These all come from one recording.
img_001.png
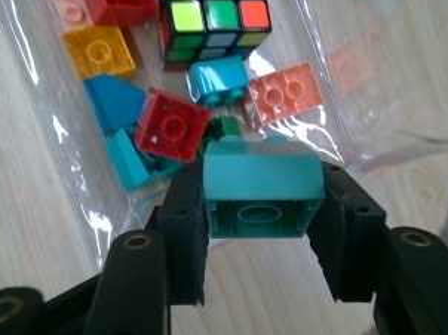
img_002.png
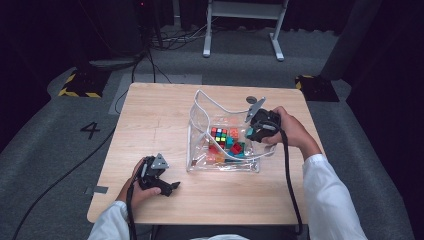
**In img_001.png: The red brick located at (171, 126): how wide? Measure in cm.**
approximately 3.5 centimetres

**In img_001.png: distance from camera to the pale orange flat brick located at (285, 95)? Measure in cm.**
approximately 21.0 centimetres

